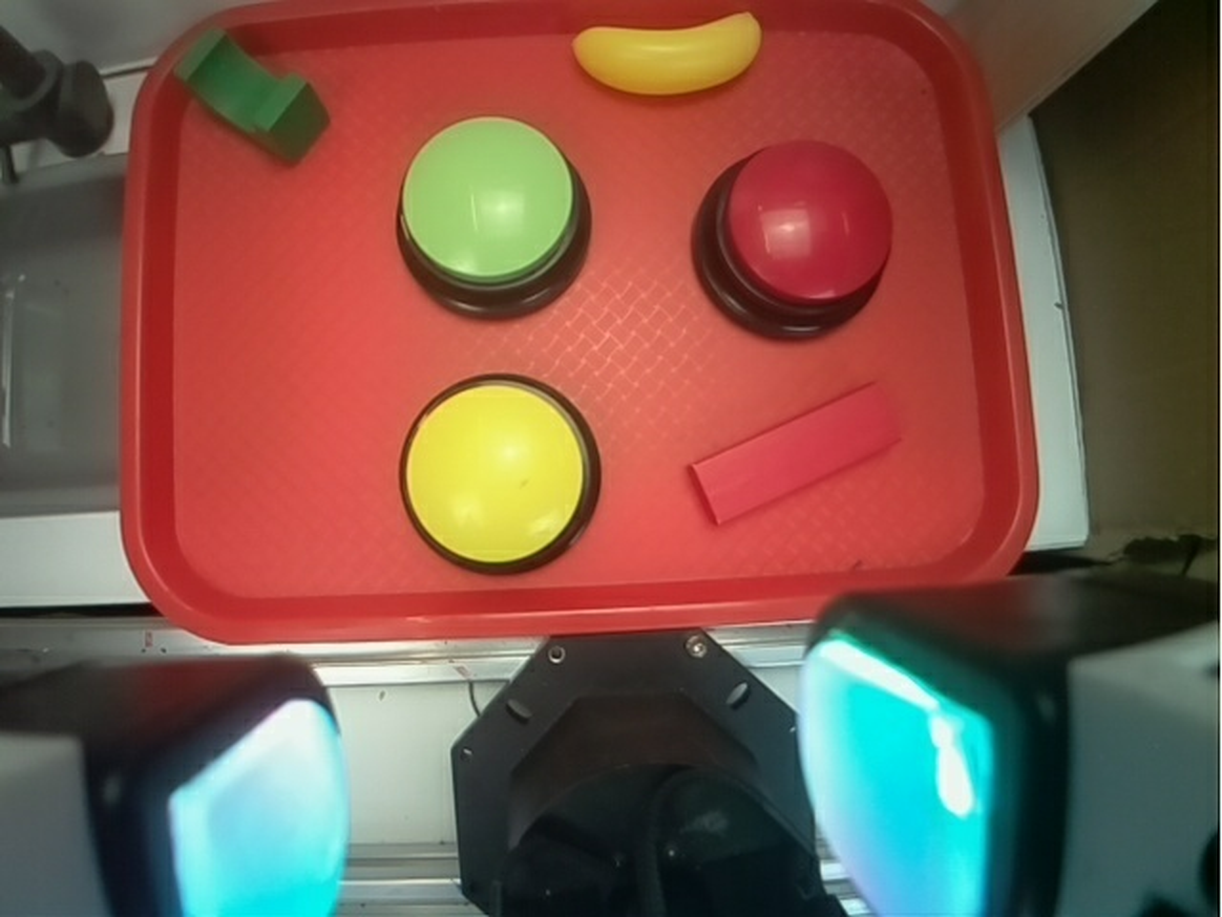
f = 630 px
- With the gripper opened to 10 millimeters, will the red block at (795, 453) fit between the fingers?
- No.
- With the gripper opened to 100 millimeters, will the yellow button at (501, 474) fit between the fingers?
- Yes.
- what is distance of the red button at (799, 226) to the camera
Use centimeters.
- That's 24.9 centimeters.
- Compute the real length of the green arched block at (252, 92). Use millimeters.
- About 68 millimeters.
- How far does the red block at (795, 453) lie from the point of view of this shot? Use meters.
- 0.275 meters from the camera.
